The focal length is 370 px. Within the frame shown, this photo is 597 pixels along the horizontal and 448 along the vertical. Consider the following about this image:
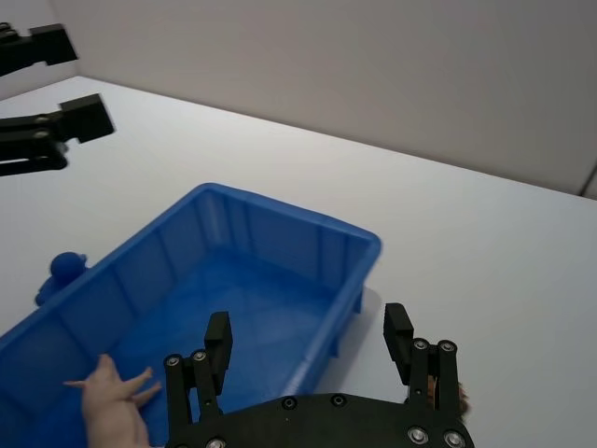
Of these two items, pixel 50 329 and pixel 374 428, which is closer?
pixel 374 428

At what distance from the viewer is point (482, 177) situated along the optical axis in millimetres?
464

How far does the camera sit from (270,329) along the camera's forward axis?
0.996 ft

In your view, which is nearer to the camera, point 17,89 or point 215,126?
point 215,126

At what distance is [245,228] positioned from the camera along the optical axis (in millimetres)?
345

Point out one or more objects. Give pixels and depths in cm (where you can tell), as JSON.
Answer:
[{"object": "box", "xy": [270, 279], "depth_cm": 34.3}, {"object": "pink toy animal", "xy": [116, 399], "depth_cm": 22.7}, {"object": "lion", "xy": [464, 399]}]

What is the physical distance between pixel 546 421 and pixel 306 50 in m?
0.482

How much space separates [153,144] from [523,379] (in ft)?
1.747

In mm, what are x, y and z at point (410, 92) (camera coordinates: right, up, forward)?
(148, 170, 473)

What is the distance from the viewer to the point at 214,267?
354 millimetres

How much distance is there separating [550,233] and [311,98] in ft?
1.171

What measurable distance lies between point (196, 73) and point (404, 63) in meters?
0.360

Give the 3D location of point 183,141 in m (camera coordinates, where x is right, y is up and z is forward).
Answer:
(-0.172, 0.127, 0.558)

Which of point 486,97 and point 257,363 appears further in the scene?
point 486,97

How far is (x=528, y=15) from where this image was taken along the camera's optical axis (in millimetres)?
368

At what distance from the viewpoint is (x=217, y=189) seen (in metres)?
0.337

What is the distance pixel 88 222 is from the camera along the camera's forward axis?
1.371 feet

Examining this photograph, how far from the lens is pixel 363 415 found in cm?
10.5
